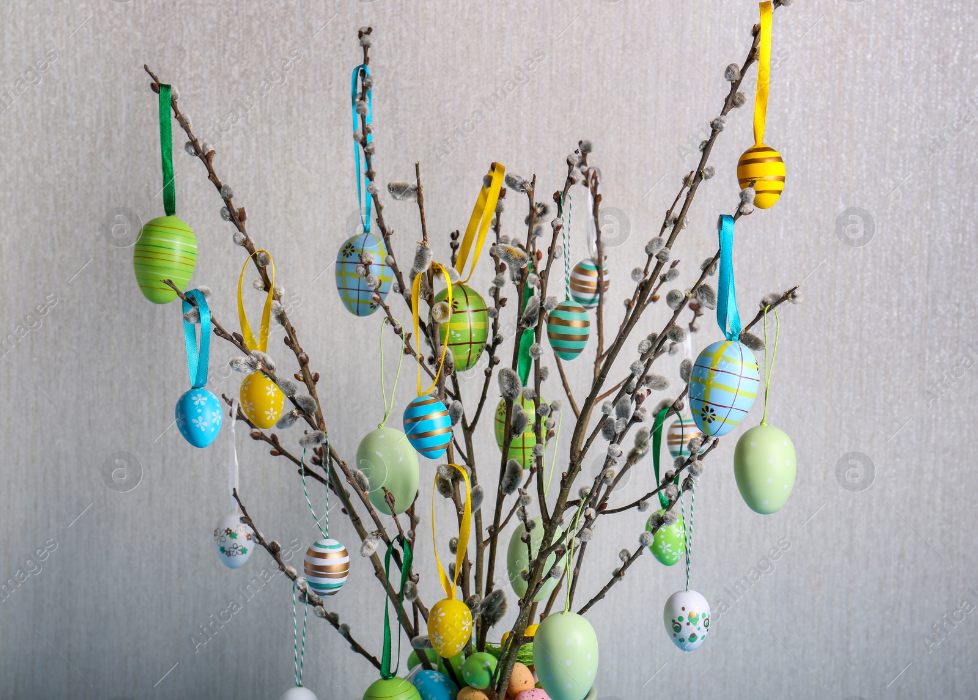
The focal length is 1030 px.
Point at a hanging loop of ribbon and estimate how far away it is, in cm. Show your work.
Position in the image: (356, 148)
Opposite edges: (360, 65), (364, 232)
Apparent size = sqrt((364 - 360)**2 + (232 - 65)**2) = 167 px
Actual size ~ 12.0 cm
Distance = focal length * actual size / apparent size = 1030 * 12.0 / 167 = 74.0 cm
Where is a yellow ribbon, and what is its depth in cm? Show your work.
Position in the image: (418, 337)
Opposite edges: (423, 395), (433, 262)
Apparent size = sqrt((433 - 423)**2 + (395 - 262)**2) = 133 px
Actual size ~ 8.0 cm
Distance = focal length * actual size / apparent size = 1030 * 8.0 / 133 = 62.0 cm
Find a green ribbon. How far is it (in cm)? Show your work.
Position in the image: (386, 610)
Opposite edges: (386, 680), (404, 541)
Apparent size = sqrt((404 - 386)**2 + (680 - 541)**2) = 140 px
Actual size ~ 9.1 cm
Distance = focal length * actual size / apparent size = 1030 * 9.1 / 140 = 67.0 cm
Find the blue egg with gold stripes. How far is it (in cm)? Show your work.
Position in the image: (723, 386)
Opposite edges: (710, 435), (735, 340)
Apparent size = sqrt((735 - 710)**2 + (435 - 340)**2) = 98 px
Actual size ~ 5.8 cm
Distance = focal length * actual size / apparent size = 1030 * 5.8 / 98 = 61.0 cm
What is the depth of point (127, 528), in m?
0.869
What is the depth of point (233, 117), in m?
0.853
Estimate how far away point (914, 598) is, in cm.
90.0
